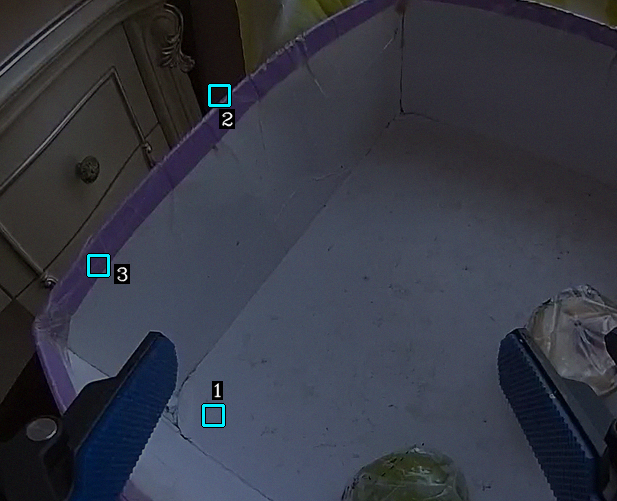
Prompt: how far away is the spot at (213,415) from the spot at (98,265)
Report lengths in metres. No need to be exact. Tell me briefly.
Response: Just about 0.11 m.

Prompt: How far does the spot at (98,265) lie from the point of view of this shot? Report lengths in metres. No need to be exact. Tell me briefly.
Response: Maybe 0.16 m.

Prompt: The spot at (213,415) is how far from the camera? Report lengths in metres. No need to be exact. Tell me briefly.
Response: Roughly 0.23 m from the viewpoint.

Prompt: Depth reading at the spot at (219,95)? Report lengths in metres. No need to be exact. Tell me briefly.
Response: Around 0.57 m.

